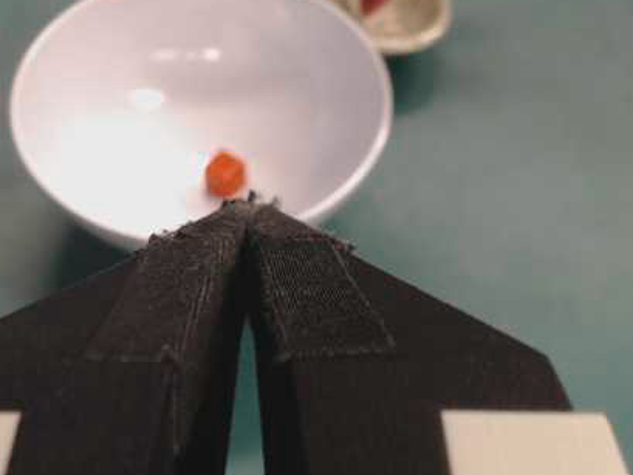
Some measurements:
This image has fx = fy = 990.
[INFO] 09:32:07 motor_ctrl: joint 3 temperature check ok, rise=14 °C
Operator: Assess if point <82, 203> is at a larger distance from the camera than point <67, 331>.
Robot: Yes
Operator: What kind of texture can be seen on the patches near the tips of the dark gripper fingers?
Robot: The patches have a ribbed, fabric-like texture with frayed edges.
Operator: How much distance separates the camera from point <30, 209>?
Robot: Roughly 26.4 centimeters
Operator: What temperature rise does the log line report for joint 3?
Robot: 14 °C
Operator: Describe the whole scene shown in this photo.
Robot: Two dark gripper fingers reach in from the bottom of the view toward a white bowl holding a small orange piece. The bowl sits on a teal-green surface, and part of another, beige dish with something red in it shows at the top edge.
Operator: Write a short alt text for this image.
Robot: A dark two-fingered gripper points toward a small orange object in a white bowl on a teal surface.
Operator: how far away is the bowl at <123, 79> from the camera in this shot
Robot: Roughly 26.7 centimeters
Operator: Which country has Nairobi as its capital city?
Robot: Kenya
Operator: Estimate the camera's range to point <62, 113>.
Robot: Roughly 24.5 centimeters
